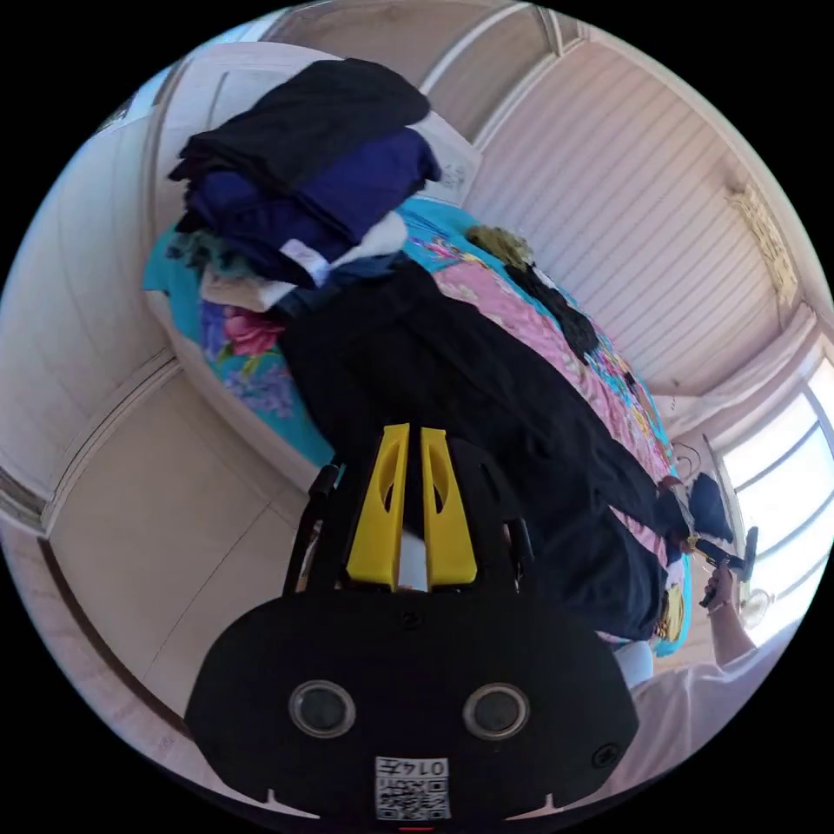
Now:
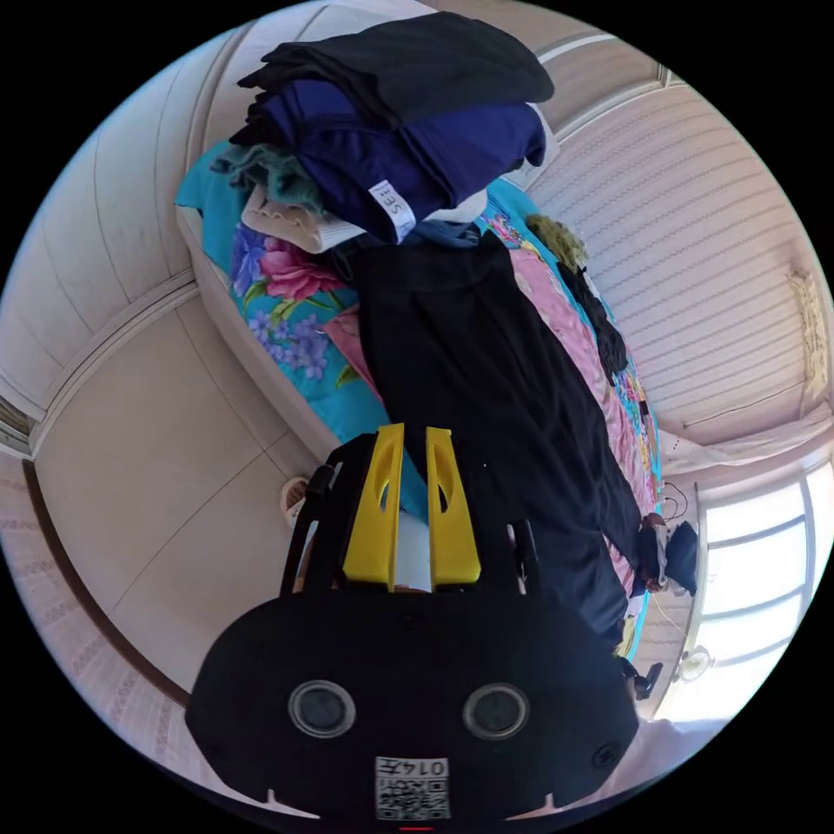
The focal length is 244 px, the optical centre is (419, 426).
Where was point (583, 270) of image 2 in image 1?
[532, 266]
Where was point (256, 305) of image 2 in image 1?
[228, 366]
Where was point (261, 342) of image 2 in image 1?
[238, 397]
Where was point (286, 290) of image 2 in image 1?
[249, 348]
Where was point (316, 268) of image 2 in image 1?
[269, 324]
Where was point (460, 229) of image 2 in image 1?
[388, 260]
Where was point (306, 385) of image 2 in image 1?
[281, 426]
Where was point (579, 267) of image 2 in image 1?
[526, 264]
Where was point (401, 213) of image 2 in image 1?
[313, 261]
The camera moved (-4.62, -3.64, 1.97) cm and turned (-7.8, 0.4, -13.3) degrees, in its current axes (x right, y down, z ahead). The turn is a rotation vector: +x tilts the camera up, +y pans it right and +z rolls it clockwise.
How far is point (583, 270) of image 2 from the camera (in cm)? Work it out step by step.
Same point in image 1: (532, 266)
Lens distortion: too large to triangulate
Estimated depth ≈ 107.1 cm
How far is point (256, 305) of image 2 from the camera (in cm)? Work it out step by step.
Same point in image 1: (228, 366)
Lens distortion: too large to triangulate
Estimated depth ≈ 26.3 cm
